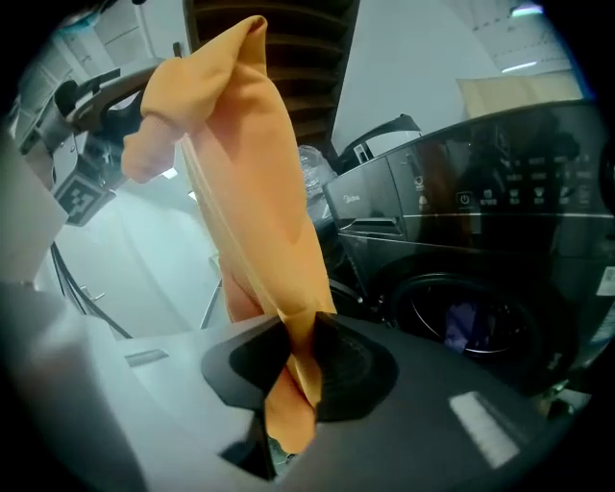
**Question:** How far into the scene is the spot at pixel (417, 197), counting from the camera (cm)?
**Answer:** 14.9 cm

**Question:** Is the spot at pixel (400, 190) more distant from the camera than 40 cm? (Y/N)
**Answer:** N

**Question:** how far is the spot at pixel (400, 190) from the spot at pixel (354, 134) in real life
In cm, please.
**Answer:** 147.2 cm

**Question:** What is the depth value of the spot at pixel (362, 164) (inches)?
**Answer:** 7.8 in

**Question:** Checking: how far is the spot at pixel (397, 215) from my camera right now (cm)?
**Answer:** 18.9 cm

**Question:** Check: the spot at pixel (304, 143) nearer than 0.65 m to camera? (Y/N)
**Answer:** N

